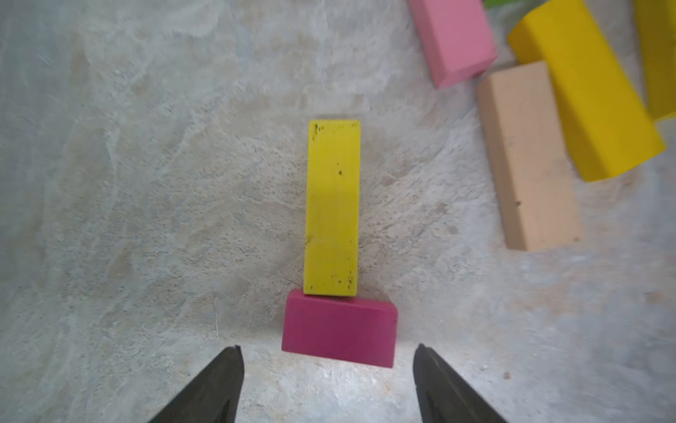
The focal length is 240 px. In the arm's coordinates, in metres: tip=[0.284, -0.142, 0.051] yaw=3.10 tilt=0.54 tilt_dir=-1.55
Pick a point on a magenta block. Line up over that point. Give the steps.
Magenta block: at (336, 328)
Spot straight below the gripper: (330, 333)
Gap right in the image ≈ 0.003 m
Gap up in the image ≈ 0.003 m
Image right, in the arm's axes = (cos(yaw), sin(yaw)) = (cos(3.10), sin(3.10)) = (-0.999, 0.042)
Image up, in the arm's axes = (-sin(yaw), cos(yaw)) = (-0.042, -0.999)
Move = gap right × image right + gap up × image up = 0.003 × (-0.999, 0.042) + 0.003 × (-0.042, -0.999) = (-0.003, -0.003) m
Goal = tip + move = (0.284, -0.142) + (-0.003, -0.003) = (0.281, -0.145) m
Distance to move = √((-0.003)² + (-0.003)²) = 0.004 m
Lined up to begin with (within 0.02 m)? 0.004 < 0.02, so yes
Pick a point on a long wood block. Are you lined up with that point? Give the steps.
Long wood block: at (515, 94)
Spot straight below the gripper: (330, 333)
Gap right in the image ≈ 0.094 m
Gap up in the image ≈ 0.112 m
Image right, in the arm's axes = (cos(yaw), sin(yaw)) = (cos(3.10), sin(3.10)) = (-0.999, 0.042)
Image up, in the arm's axes = (-sin(yaw), cos(yaw)) = (-0.042, -0.999)
Move = gap right × image right + gap up × image up = 0.094 × (-0.999, 0.042) + 0.112 × (-0.042, -0.999) = (-0.099, -0.108) m
Goal = tip + move = (0.284, -0.142) + (-0.099, -0.108) = (0.185, -0.250) m
Distance to move = √((-0.099)² + (-0.108)²) = 0.147 m
Lined up (within 0.02 m)? 0.147 ≥ 0.02, so no
